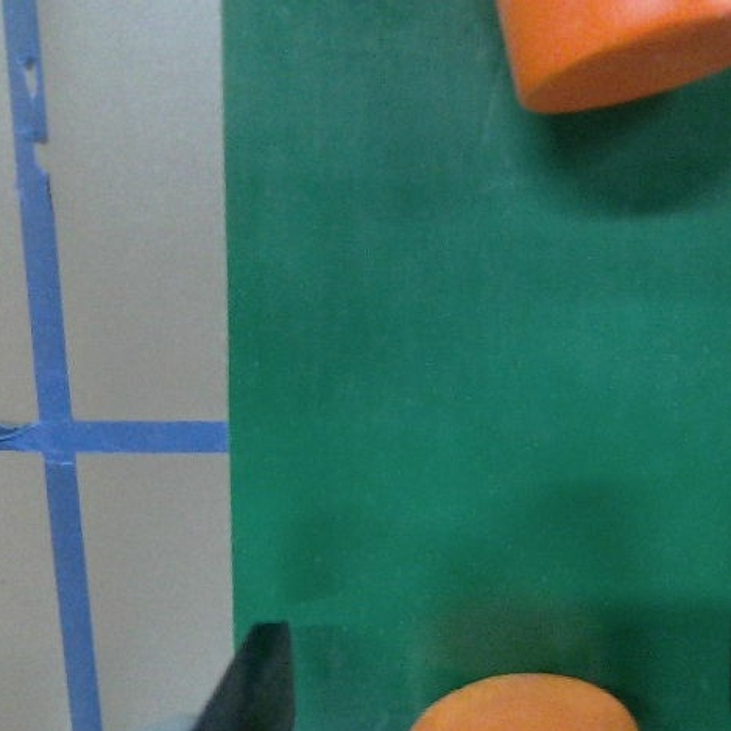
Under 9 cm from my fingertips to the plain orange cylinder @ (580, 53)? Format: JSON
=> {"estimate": false}
